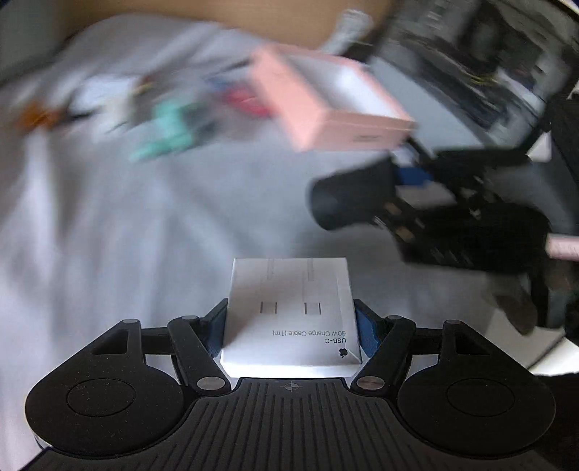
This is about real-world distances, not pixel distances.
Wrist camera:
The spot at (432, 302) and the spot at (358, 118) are 24.6 centimetres apart.
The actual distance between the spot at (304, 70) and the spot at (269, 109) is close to 13.3 centimetres.
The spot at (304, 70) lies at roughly 42.3 centimetres from the camera.
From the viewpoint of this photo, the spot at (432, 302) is 27.5 centimetres away.
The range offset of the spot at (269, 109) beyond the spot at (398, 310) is 12.2 centimetres.
